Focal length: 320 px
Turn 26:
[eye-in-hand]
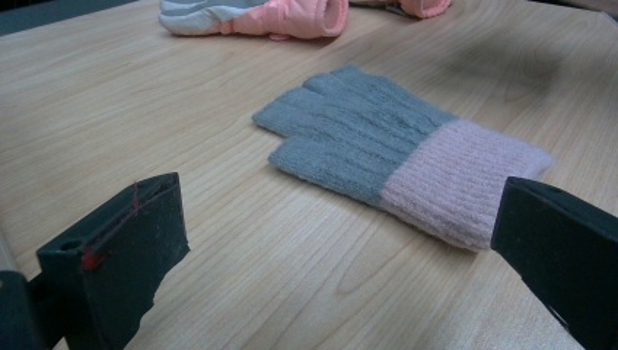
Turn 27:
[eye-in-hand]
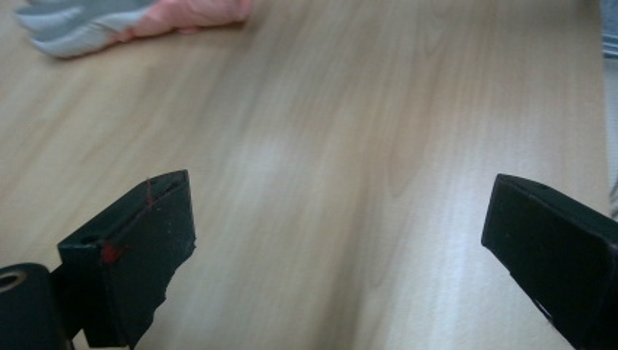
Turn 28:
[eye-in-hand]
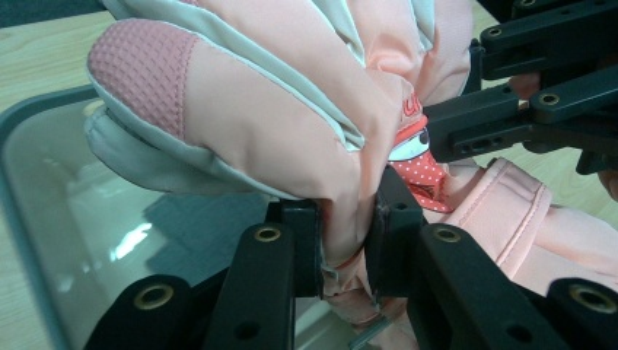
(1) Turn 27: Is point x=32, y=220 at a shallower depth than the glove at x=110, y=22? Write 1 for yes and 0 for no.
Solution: 1
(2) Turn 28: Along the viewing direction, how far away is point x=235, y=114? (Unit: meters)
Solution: 0.069 m
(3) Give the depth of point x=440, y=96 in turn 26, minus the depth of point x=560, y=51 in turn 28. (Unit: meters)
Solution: 0.104 m
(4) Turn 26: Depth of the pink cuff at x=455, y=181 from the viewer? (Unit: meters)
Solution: 0.143 m
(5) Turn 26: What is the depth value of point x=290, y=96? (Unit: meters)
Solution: 0.218 m
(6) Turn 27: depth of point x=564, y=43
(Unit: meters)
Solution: 0.249 m
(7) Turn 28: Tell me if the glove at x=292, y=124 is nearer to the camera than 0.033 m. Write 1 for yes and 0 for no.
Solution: 0
